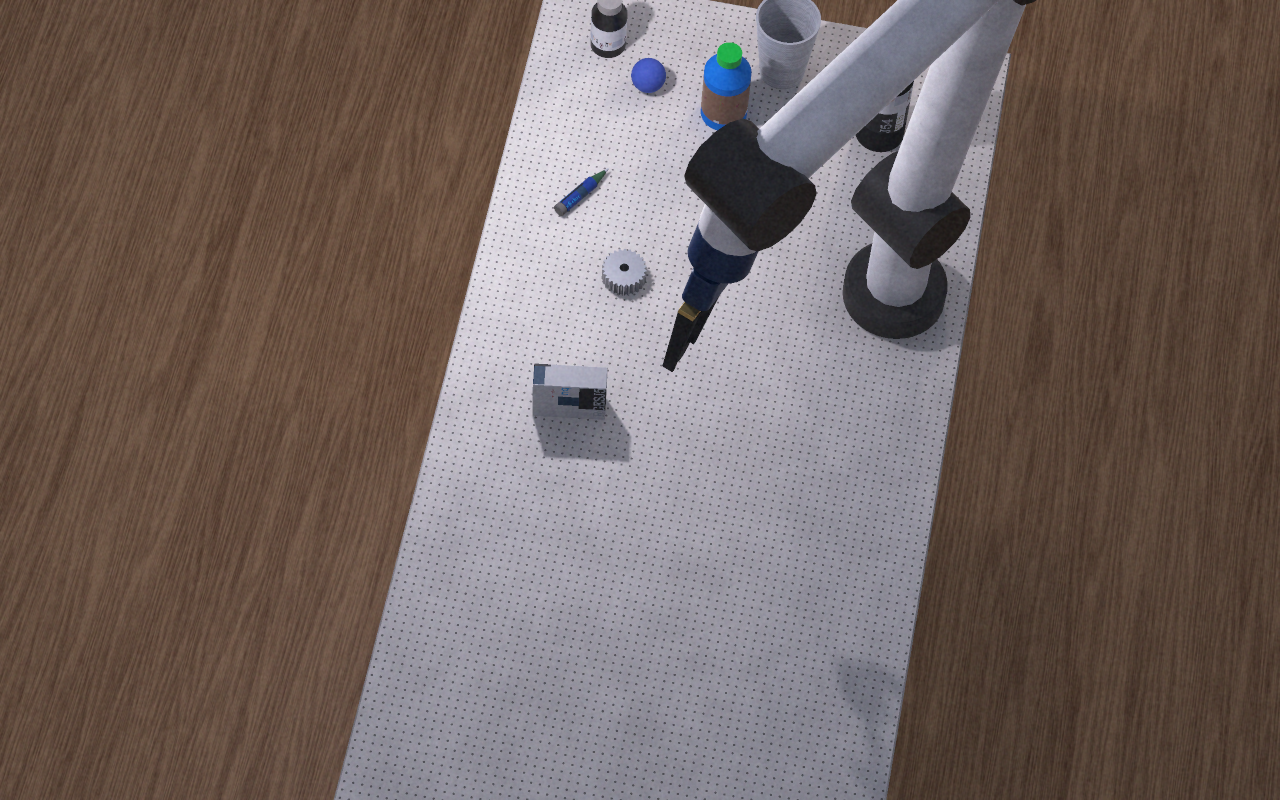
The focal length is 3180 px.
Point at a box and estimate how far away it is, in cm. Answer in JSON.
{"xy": [569, 391], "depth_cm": 361.2}
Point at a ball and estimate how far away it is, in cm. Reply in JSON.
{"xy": [648, 75], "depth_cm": 386.2}
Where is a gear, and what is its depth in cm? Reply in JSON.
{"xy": [624, 272], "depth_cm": 374.1}
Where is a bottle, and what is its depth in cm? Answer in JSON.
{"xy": [725, 87], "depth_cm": 379.6}
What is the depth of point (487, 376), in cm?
368.9
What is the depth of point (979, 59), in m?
3.348
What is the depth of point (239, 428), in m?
4.355
